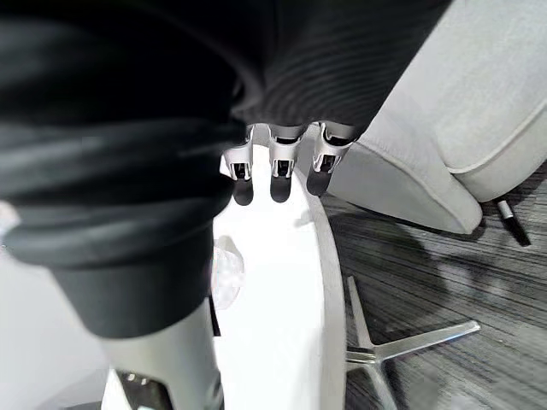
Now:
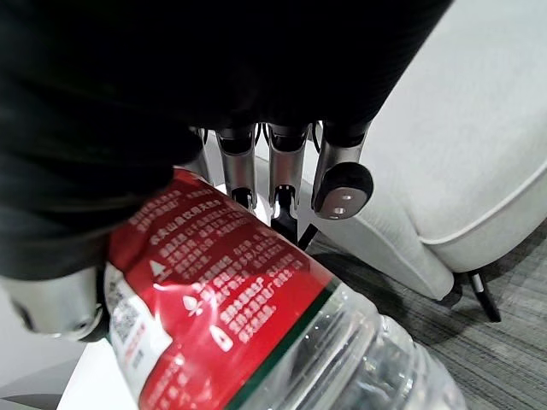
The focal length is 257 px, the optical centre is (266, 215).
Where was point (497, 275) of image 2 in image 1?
[521, 199]
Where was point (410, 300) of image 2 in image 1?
[432, 242]
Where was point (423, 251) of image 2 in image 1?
[452, 183]
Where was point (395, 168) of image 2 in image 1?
[411, 98]
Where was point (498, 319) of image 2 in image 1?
[528, 243]
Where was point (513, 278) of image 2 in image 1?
[538, 199]
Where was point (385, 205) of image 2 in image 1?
[412, 138]
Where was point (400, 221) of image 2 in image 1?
[426, 154]
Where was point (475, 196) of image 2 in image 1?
[505, 109]
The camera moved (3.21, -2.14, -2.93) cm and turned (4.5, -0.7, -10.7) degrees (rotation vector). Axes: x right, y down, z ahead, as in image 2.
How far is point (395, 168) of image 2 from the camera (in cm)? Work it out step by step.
Same point in image 1: (411, 98)
Lens distortion: small
Without the rotation = (411, 98) rotated by (-4.5, 0.7, 10.7) degrees = (428, 149)
Disparity in x = 428 - 395 = 33 px
Pixels from centre = 428 - 266 = 162 px
Depth = (focal length * move right - pixels from centre * move ahead) / disparity = (257 * 3.21 - 162 * (-2.93)) / 33 = (824.97 - (-474.66)) / 33 = 1299.63 / 33 = 39.4 cm
